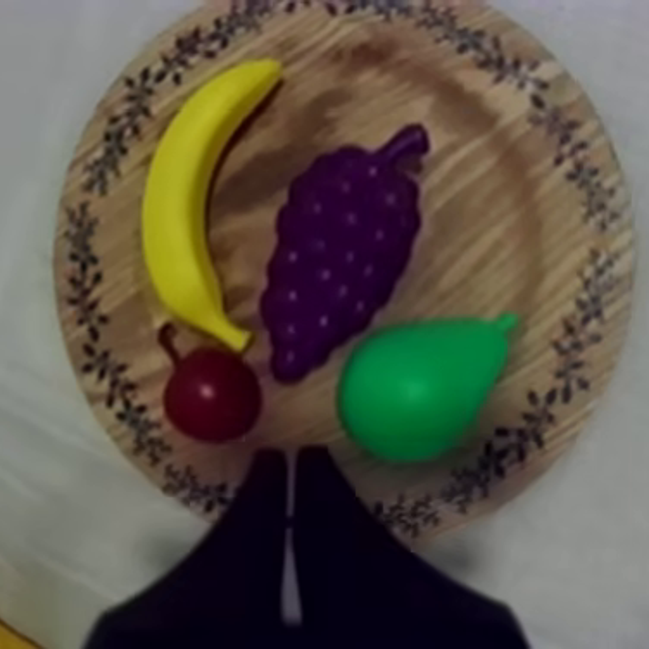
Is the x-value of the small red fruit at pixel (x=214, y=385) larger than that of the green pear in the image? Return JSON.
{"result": "no"}
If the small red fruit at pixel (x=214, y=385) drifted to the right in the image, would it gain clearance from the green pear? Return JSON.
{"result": "no"}
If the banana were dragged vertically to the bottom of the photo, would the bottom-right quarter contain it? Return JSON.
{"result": "no"}
